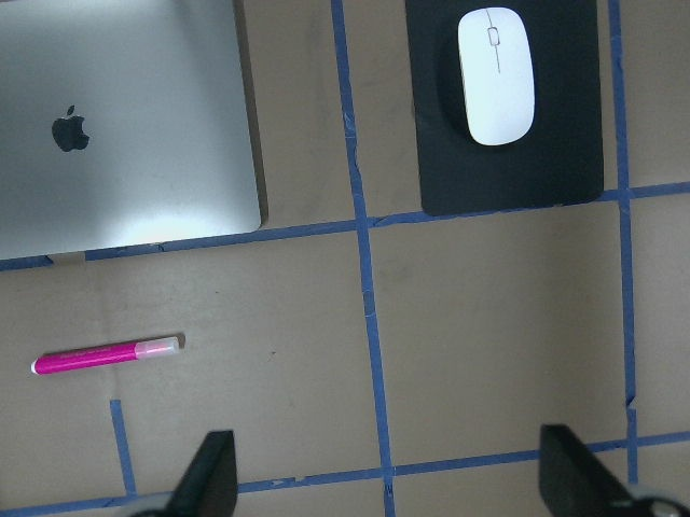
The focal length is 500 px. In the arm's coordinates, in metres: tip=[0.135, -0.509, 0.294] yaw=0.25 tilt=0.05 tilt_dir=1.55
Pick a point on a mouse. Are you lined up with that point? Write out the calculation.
Mouse: pixel (492, 35)
Spot straight below the gripper: (357, 301)
Gap right in the image ~ 0.114 m
Gap up in the image ~ 0.222 m
Image right, in the arm's axes = (cos(yaw), sin(yaw)) = (cos(0.25), sin(0.25)) = (0.969, 0.247)
Image up, in the arm's axes = (-sin(yaw), cos(yaw)) = (-0.247, 0.969)
Move = gap right * image right + gap up * image up = 0.114 * (0.969, 0.247) + 0.222 * (-0.247, 0.969) = (0.056, 0.243) m
New position = tip + move = (0.135, -0.509) + (0.056, 0.243) = (0.191, -0.266) m
Length of the move = sqrt(0.056**2 + 0.243**2) = 0.249 m
Lined up (within 0.02 m)? 0.249 >= 0.02, so no
